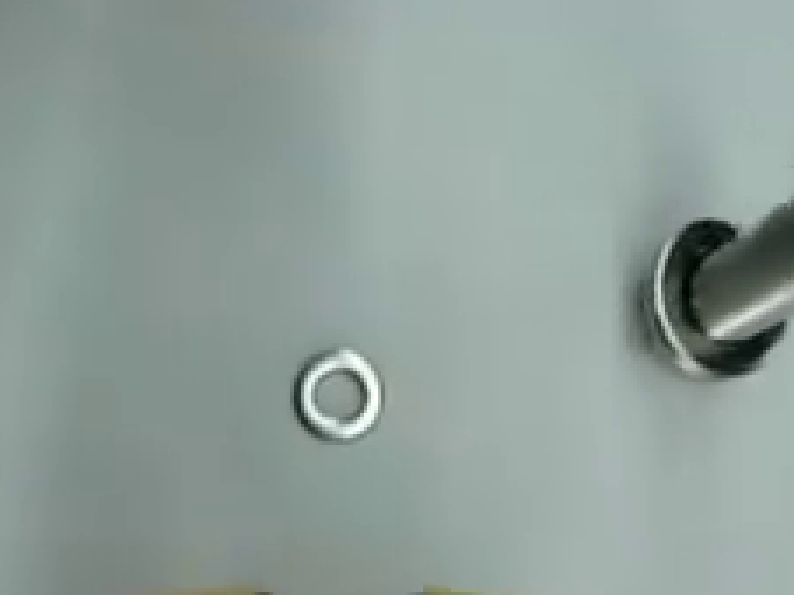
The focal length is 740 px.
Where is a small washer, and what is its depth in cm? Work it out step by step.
Location: (327, 425)
Edge pixels: (337, 351), (337, 442)
Size in the image = 442 - 351 = 91 px
Actual size ≈ 2.0 cm
Depth = focal length * actual size / size in the image = 740 * 2.0 / 91 = 16.3 cm
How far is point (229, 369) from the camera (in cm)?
15.9
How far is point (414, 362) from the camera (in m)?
0.16
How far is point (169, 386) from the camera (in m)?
0.16
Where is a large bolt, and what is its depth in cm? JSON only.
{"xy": [729, 285], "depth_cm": 13.0}
